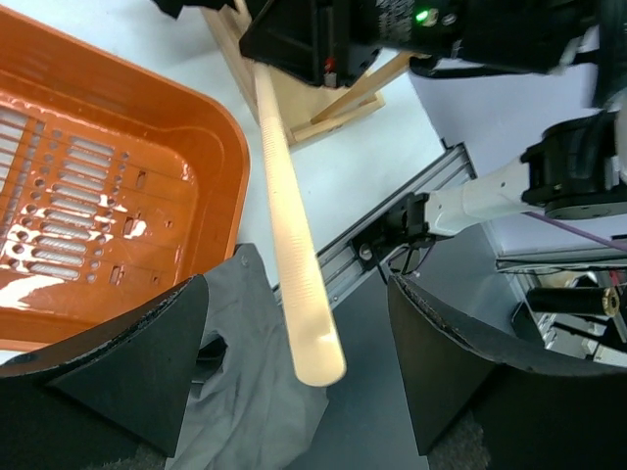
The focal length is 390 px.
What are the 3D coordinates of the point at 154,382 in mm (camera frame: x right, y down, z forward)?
(-41, 38, 100)

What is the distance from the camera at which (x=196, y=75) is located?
580 millimetres

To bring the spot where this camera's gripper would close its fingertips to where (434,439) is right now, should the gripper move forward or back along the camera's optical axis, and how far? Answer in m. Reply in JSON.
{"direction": "back", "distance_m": 0.051}

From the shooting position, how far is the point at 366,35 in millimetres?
216

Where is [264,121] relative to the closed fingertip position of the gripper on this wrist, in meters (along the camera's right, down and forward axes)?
(-0.025, -0.090, 0.090)

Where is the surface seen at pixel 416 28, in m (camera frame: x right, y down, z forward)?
(0.055, -0.110, 0.199)

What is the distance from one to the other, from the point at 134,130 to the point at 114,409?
0.484m

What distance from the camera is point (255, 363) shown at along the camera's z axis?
49.1 centimetres

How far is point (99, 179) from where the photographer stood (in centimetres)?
48.1

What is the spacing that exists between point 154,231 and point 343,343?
1.187 feet

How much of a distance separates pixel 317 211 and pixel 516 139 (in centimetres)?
46.2

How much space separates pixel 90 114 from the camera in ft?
1.523

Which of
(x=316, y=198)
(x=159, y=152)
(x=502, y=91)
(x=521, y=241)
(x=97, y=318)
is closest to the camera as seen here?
(x=97, y=318)

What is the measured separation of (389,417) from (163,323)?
2.273ft

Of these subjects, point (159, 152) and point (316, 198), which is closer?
point (159, 152)

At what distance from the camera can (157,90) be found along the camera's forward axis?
1.323 feet

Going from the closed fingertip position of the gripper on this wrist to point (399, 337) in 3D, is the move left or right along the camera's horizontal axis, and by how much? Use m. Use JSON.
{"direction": "right", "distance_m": 0.036}

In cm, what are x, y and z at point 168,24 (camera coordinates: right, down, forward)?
(-21.3, -31.8, 56.5)

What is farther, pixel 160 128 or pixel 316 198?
pixel 316 198

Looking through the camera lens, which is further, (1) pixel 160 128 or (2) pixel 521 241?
(2) pixel 521 241

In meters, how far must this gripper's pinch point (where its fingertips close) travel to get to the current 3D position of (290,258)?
0.054

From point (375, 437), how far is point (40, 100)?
71.1 cm

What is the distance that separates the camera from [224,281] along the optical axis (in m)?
0.382

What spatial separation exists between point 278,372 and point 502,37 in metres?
0.462

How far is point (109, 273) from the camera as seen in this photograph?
18.59 inches

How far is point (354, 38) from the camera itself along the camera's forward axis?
0.216 m

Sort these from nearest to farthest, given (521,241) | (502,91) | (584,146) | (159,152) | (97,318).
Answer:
(584,146), (97,318), (159,152), (502,91), (521,241)
